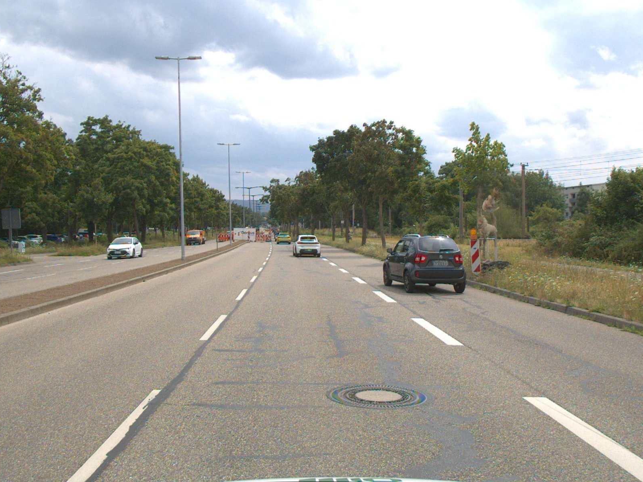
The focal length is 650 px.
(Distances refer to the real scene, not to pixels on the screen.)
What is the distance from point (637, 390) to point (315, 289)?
1204 cm

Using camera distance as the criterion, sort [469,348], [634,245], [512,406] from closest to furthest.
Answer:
[512,406], [469,348], [634,245]

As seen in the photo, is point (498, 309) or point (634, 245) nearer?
point (498, 309)

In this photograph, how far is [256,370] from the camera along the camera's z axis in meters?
7.53

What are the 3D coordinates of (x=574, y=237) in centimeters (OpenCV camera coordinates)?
(1712, -20, 4410)

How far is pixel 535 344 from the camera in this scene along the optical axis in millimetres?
9800

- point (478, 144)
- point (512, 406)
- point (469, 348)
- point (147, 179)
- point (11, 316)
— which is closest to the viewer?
point (512, 406)

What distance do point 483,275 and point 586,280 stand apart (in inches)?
177

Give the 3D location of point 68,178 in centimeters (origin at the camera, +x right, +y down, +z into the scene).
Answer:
(-2922, -689, 7469)

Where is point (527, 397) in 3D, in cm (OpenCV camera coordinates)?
(204, 149, 648)

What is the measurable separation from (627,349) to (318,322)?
16.5 feet

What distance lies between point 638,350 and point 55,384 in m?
7.79

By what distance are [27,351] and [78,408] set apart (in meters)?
3.39

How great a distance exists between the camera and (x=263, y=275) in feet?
80.8

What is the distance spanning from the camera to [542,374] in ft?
25.2

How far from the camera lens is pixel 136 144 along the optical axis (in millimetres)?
72223

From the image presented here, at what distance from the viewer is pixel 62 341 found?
9.50 m

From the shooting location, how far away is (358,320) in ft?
39.7

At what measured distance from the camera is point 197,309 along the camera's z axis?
13669 mm

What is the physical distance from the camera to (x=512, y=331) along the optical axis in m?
10.9

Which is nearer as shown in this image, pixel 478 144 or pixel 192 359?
pixel 192 359

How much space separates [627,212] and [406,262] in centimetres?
3273

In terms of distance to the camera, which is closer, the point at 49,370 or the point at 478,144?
the point at 49,370
